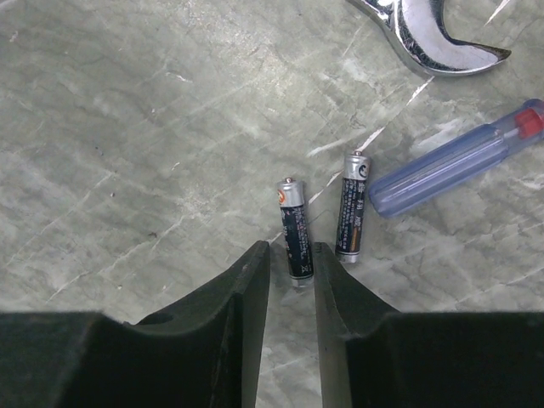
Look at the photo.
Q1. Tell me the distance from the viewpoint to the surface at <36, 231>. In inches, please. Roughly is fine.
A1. Somewhere near 6 in.

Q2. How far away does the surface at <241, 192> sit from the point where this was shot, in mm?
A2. 150 mm, roughly.

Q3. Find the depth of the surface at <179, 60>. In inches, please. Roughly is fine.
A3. Close to 6 in.

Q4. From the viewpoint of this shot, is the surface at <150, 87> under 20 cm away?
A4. yes

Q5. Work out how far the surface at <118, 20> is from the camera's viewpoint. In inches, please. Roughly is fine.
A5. About 6 in from the camera.

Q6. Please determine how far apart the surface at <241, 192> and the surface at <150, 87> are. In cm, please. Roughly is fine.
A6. Close to 5 cm.

